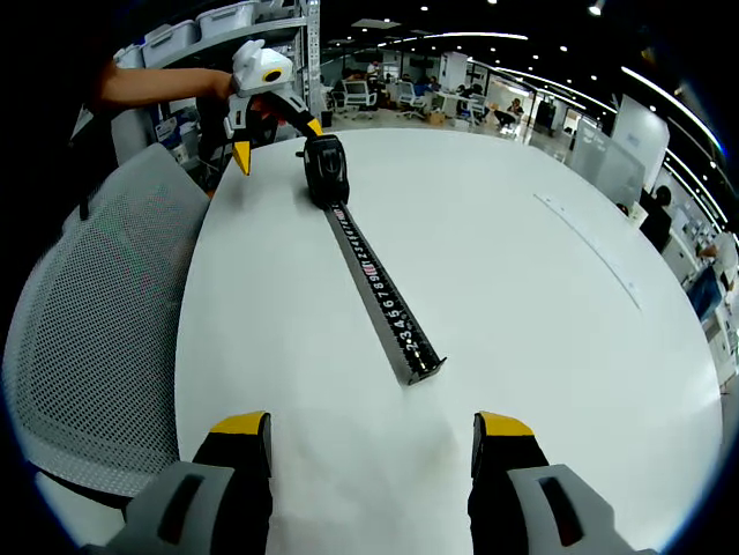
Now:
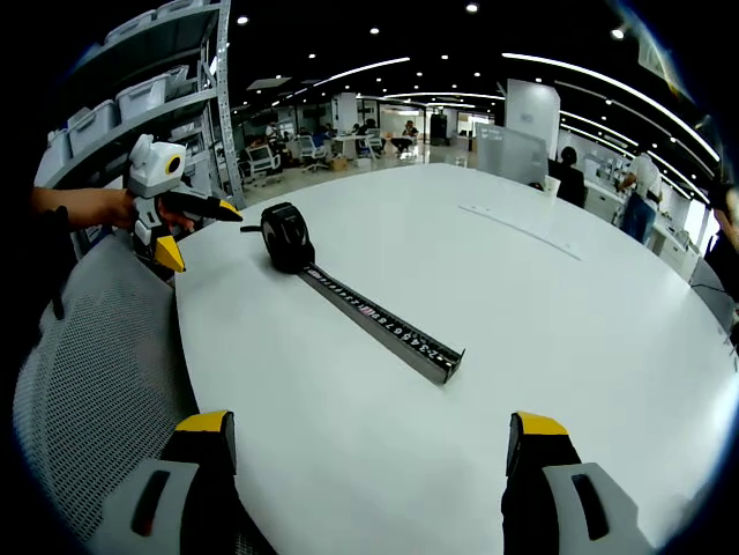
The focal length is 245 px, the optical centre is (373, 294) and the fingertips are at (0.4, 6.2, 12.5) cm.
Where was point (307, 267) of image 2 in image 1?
[336, 205]
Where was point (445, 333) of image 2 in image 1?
[438, 325]
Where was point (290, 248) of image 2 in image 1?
[322, 181]
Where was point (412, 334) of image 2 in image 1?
[402, 314]
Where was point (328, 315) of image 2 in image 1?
[333, 261]
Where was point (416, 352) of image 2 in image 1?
[394, 336]
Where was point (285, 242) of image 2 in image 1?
[318, 174]
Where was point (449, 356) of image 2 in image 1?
[427, 356]
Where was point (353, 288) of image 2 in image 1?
[369, 240]
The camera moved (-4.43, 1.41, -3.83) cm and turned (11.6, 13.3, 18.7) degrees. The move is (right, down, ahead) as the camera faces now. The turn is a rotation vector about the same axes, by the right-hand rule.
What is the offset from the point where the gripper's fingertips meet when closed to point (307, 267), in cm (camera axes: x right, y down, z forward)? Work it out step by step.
Same point in image 1: (336, 205)
Lens distortion: small
With the camera's turn undone = (336, 205) rotated by (-11.6, -13.3, -18.7) degrees = (259, 279)
Parallax in x = 259 − 307 = -48 px
Pixels from centre = 259 − 373 = -114 px
Depth = (focal length × move right − pixels from centre × move ahead) / parallax = (245 × (-4.43) − (-114) × (-3.83)) / (-48) = (-1085.35 − 436.62) / (-48) = -1521.97 / (-48) = 31.7 cm
Right of the camera ≈ -8.8 cm
Down from the camera ≈ -3.6 cm
From the fingertips = (right, down, depth) − fingertips = (-8.8, -3.6, 31.7) − (0.4, 6.2, 12.5) = (-9.2, -9.8, 19.2) cm
Between the fingers? no
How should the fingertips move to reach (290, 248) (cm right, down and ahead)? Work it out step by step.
Same point in image 1: (322, 181)
Lens distortion: small
With the camera's turn undone = (322, 181) rotated by (-11.6, -13.3, -18.7) degrees = (237, 260)
Parallax in x = 237 − 290 = -53 px
Pixels from centre = 237 − 373 = -136 px
Depth = (focal length × move right − pixels from centre × move ahead) / parallax = (245 × (-4.43) − (-136) × (-3.83)) / (-53) = (-1085.35 − 520.88) / (-53) = -1606.23 / (-53) = 30.3 cm
Right of the camera ≈ -10.9 cm
Down from the camera ≈ -6.1 cm
From the fingertips = (right, down, depth) − fingertips = (-10.9, -6.1, 30.3) − (0.4, 6.2, 12.5) = (-11.3, -12.3, 17.8) cm
Between the fingers? no
